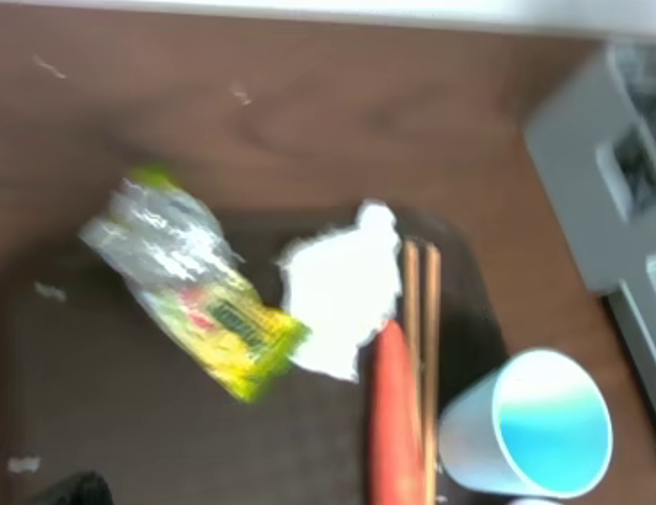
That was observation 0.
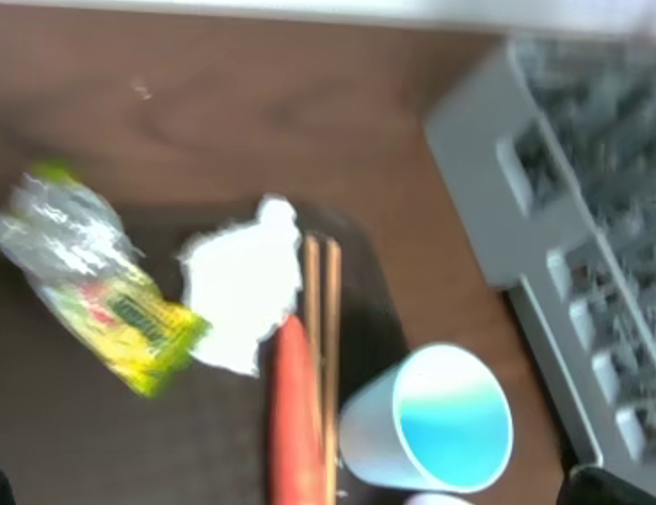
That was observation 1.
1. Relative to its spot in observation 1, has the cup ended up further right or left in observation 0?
Right
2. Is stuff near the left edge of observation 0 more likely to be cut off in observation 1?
Yes
